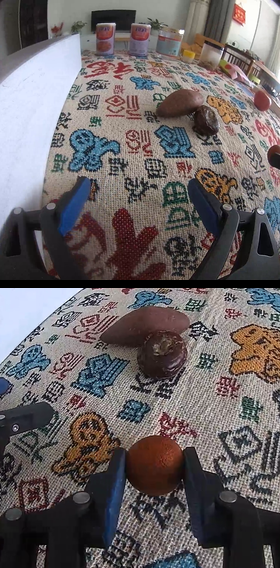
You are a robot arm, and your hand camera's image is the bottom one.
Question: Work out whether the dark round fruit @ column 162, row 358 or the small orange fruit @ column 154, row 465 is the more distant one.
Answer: the dark round fruit

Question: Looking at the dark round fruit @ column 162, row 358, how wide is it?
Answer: around 4 cm

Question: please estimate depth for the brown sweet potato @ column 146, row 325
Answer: around 20 cm

